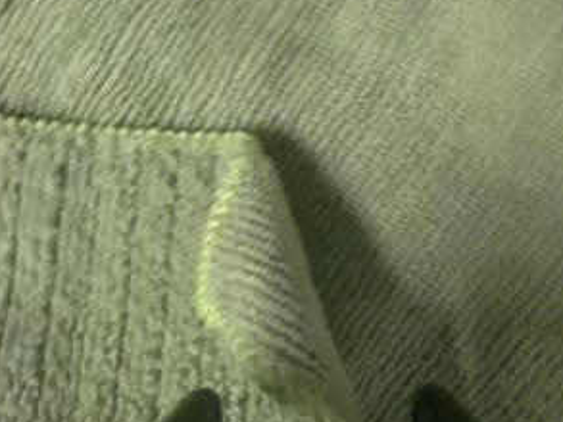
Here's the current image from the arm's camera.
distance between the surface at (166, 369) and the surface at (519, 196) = 7 cm
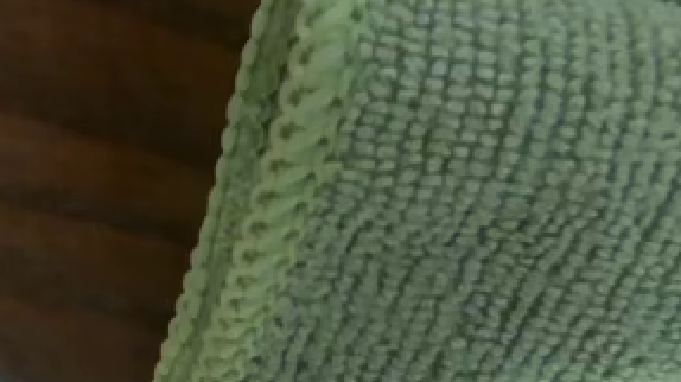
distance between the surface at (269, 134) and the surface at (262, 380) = 2 cm
